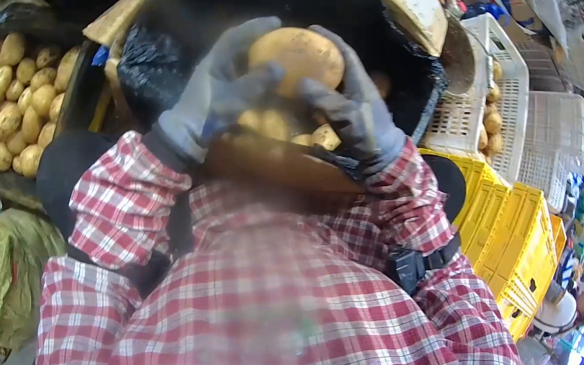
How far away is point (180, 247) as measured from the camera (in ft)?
1.03

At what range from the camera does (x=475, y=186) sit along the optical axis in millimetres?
511

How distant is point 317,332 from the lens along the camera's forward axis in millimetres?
168

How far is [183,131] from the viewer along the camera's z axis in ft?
0.78

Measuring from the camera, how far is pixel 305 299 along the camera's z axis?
0.19 m

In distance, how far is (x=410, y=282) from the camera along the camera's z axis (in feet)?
0.91

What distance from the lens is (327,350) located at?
15.7 centimetres

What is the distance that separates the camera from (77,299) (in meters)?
0.16
